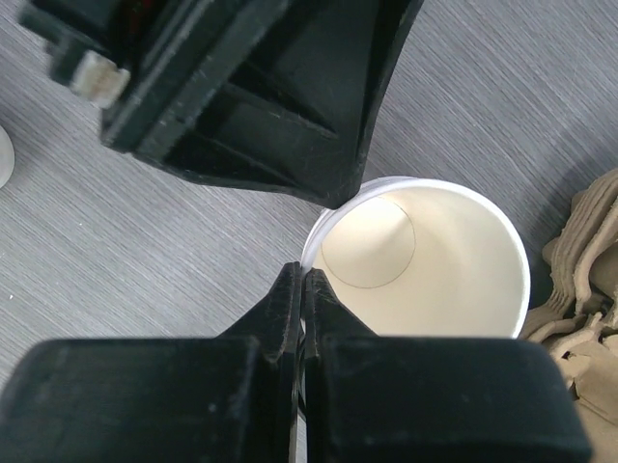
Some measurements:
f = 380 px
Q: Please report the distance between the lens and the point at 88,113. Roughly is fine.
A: About 0.26m
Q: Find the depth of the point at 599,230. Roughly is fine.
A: About 0.22m
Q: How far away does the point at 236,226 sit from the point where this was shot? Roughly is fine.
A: About 0.28m
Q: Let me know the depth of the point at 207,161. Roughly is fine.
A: About 0.09m
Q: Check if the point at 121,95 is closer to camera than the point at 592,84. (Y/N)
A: Y
